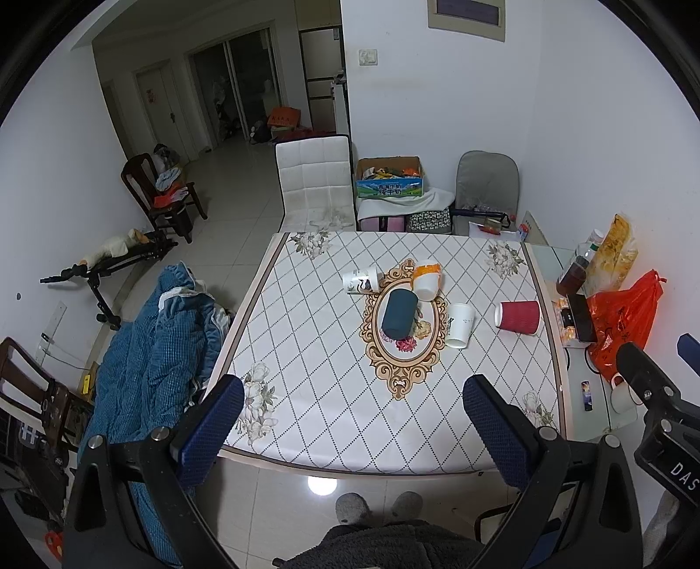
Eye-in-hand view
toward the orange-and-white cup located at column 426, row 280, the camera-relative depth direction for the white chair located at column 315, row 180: closer
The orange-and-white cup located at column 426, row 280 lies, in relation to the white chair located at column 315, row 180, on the right side of it in the image.
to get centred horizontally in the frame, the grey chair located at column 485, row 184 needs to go left.
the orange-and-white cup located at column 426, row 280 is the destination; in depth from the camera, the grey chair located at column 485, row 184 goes closer
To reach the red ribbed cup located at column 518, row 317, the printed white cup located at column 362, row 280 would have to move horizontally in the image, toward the right.
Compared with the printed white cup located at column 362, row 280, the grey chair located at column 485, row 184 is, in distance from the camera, farther.
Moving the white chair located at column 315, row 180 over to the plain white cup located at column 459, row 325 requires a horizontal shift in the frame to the right.
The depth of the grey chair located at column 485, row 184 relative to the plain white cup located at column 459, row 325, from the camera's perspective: farther.
